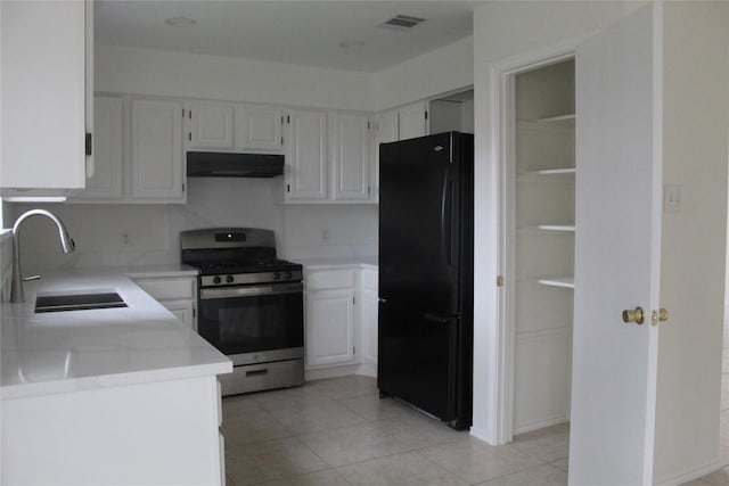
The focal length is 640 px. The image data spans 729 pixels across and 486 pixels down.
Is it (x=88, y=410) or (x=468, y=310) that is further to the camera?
(x=468, y=310)

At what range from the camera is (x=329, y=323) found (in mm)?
4770

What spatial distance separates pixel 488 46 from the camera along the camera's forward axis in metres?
3.47

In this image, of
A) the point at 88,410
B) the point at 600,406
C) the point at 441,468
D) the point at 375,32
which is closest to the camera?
the point at 88,410

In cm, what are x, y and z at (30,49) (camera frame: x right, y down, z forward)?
(-86, -50, 165)

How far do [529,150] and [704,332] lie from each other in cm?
133

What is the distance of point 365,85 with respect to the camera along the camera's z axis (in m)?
5.09

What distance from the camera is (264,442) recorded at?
11.6 ft

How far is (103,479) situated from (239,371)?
2685 millimetres

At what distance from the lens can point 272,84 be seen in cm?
474

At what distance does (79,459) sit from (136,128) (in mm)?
3065

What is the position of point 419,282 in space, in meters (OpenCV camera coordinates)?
(0.33, 0.24, 3.87)

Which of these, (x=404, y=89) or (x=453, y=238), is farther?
(x=404, y=89)

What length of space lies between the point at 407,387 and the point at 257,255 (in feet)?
5.51

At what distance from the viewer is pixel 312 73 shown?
488 centimetres

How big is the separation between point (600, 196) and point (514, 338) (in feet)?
3.99

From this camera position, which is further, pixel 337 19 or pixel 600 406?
pixel 337 19

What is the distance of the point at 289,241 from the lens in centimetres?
519

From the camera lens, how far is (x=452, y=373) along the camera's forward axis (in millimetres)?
3654

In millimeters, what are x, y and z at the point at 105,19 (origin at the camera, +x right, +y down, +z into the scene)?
(-1483, -1278, 3670)

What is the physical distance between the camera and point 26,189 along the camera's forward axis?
1842 millimetres

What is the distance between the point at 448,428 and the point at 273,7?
8.42 feet

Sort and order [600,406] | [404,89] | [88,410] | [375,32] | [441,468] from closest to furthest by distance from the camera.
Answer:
[88,410] → [600,406] → [441,468] → [375,32] → [404,89]
